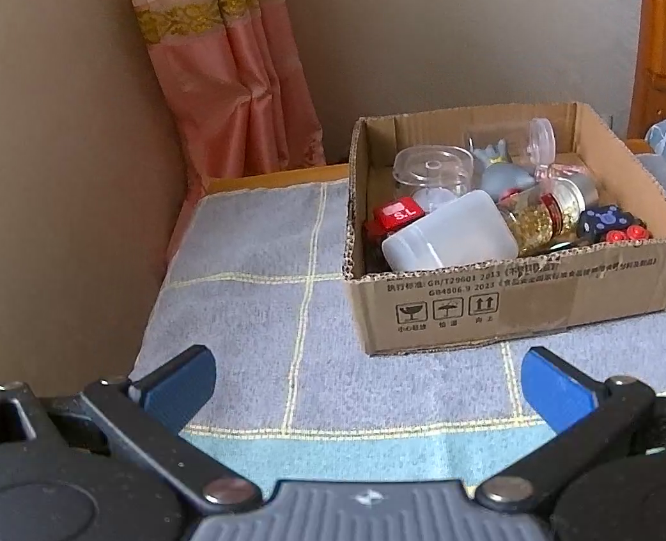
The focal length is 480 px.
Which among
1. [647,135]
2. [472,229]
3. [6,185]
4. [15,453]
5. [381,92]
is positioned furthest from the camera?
[381,92]

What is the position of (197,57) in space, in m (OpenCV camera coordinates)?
(-0.213, -0.321, 0.656)

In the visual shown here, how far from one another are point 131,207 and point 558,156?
0.612 meters

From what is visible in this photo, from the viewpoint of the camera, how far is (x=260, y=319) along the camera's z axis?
39.0 cm

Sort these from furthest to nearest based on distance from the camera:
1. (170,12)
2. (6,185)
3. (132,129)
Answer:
1. (132,129)
2. (170,12)
3. (6,185)

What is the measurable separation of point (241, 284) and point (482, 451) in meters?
0.249

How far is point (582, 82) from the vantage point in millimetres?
902

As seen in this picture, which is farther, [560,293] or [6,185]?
[6,185]

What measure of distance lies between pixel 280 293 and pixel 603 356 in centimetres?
26.7

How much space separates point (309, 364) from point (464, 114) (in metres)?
0.305

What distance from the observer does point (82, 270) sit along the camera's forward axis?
59.0 centimetres

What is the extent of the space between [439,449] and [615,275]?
0.166 metres

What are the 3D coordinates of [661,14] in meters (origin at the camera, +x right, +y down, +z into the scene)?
(0.579, -0.449, 0.605)

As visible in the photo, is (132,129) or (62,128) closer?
(62,128)

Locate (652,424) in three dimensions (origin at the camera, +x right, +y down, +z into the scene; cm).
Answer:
(6.5, 3.3, 7.8)

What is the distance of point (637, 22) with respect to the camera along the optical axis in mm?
773

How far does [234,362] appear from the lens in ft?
1.186

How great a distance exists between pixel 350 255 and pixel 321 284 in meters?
0.102

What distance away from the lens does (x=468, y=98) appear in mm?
984

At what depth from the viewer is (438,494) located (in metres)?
0.061

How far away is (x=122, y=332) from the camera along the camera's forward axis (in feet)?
2.218

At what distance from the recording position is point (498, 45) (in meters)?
0.888

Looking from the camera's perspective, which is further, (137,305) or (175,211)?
(175,211)
